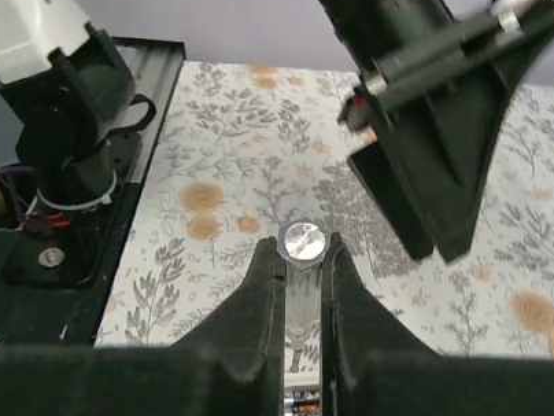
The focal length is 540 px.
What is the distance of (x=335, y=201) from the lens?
50.8cm

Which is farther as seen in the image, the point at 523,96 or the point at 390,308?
the point at 523,96

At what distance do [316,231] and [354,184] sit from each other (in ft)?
1.318

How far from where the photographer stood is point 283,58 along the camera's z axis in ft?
2.358

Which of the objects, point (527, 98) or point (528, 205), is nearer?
point (528, 205)

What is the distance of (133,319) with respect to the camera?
40.4 cm

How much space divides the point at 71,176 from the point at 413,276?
0.289m

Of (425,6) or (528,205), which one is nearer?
(425,6)

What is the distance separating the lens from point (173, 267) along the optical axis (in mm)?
441

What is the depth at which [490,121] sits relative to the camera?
0.246 metres

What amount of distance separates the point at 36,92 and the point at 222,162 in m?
0.200

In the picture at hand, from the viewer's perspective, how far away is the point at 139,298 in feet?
1.369

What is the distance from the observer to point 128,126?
1.726 ft

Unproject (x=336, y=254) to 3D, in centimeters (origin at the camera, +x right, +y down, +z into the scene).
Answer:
(1.4, 1.1, 12.8)

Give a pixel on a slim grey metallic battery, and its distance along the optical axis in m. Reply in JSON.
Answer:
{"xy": [305, 243], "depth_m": 0.130}

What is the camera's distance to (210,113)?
60.5 centimetres

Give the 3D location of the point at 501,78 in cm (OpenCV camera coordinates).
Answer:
(10.4, -6.0, 24.0)

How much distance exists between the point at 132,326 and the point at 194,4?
1.435ft
